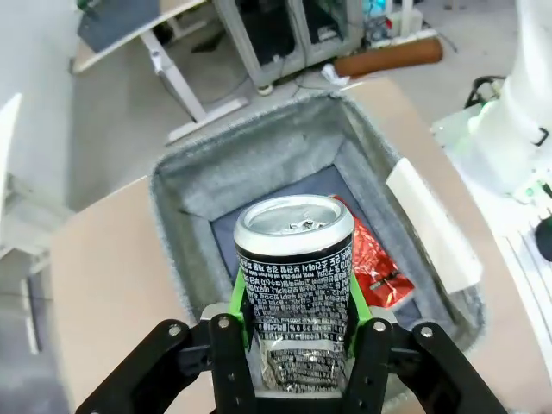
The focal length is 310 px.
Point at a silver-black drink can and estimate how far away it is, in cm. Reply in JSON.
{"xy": [294, 239], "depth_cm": 11.0}
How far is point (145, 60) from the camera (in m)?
1.984
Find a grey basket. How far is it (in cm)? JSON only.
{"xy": [272, 151], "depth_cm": 34.5}
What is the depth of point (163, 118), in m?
1.678
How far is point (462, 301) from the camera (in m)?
0.228
